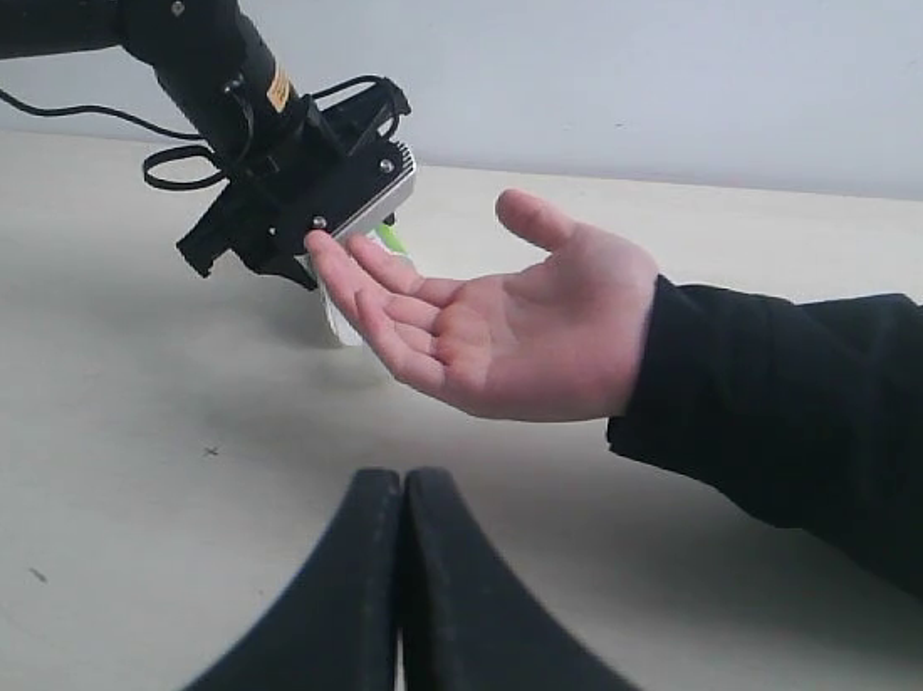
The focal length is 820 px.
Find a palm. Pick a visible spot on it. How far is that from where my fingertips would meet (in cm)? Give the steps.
Where the fingertips would meet: at (393, 519), depth ≈ 12.0 cm
Palm: at (539, 344), depth ≈ 33.9 cm
Forward = object depth - fingertip depth = 33.9 - 12.0 = 21.9 cm
Right of the fingertips ≈ 5.9 cm
Down from the fingertips ≈ -1.3 cm
Total distance = √(forward² + right² + down²) = √(21.9² + 5.9² + (-1.3)²) = 22.7 cm
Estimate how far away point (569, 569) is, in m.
0.393
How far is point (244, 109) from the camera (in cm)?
40.5
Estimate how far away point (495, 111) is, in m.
0.744
